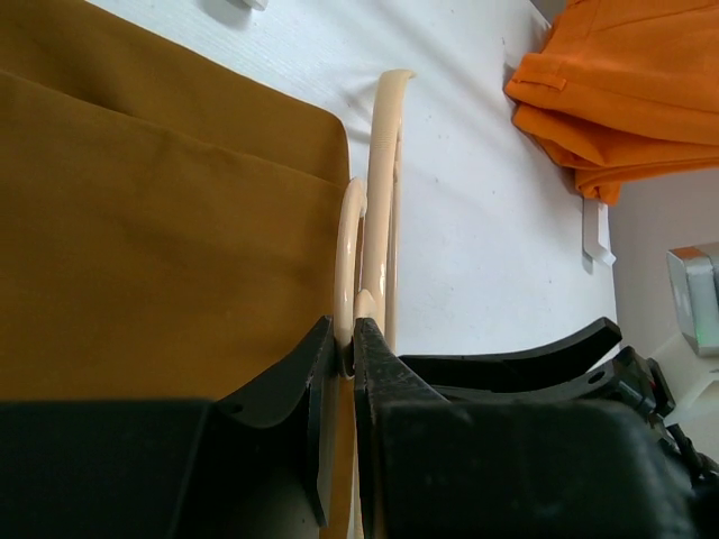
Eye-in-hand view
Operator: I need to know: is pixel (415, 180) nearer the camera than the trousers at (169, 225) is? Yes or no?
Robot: No
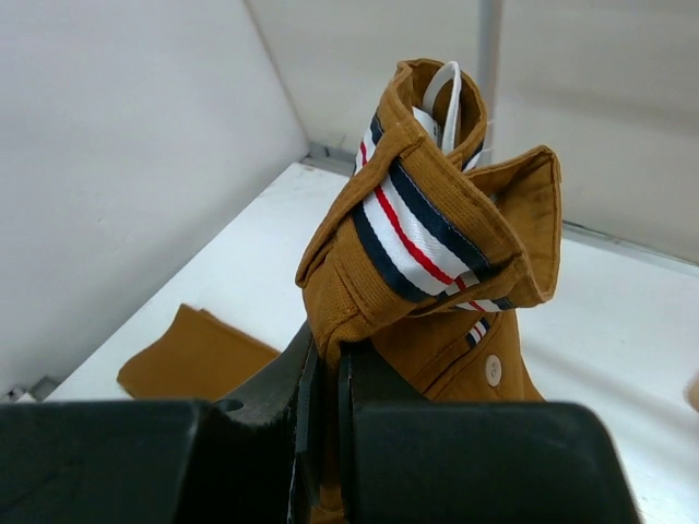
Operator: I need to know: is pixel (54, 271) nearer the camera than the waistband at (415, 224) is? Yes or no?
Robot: No
